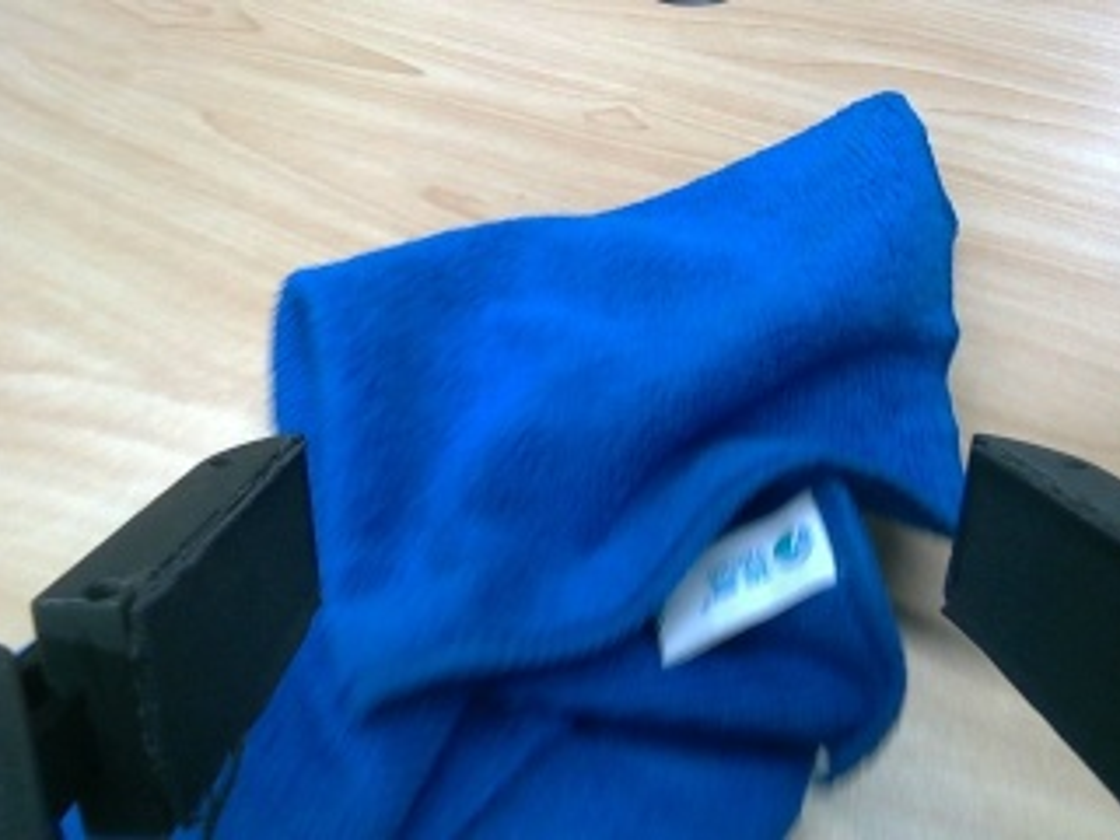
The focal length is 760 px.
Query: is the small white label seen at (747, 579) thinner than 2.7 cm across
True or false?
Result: True.
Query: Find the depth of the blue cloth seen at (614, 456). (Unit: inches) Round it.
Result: 5 in.
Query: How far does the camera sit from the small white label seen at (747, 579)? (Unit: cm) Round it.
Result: 13 cm.
